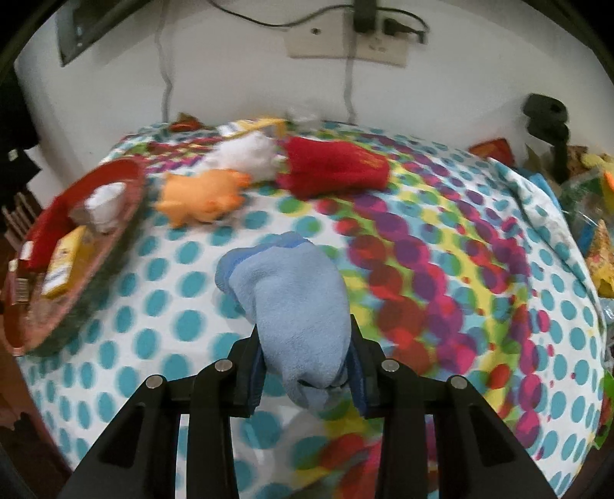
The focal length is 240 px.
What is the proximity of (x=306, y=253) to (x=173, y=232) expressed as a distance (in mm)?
151

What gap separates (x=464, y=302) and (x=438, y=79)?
30.8 centimetres

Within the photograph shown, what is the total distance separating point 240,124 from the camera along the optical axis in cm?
27.7

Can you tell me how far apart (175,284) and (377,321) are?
0.151 metres

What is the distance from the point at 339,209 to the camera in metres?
0.206

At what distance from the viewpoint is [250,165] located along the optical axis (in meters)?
0.201

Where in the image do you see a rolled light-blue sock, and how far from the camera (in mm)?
(292, 307), 92 mm

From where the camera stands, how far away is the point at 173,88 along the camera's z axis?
31.2 centimetres

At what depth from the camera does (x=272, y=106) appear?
1.082 feet

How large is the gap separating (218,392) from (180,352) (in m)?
0.090

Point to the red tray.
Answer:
(127, 230)

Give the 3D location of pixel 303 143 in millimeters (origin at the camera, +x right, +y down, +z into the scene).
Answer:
(-3, -101, 185)

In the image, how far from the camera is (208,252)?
182 millimetres

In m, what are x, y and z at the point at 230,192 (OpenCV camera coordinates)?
(-0.061, -0.056, 0.180)

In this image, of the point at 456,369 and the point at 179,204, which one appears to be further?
the point at 179,204

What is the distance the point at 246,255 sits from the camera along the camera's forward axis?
120 mm

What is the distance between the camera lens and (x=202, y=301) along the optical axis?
0.156 m

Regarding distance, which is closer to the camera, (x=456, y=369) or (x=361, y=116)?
(x=456, y=369)

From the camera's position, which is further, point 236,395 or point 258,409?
point 258,409
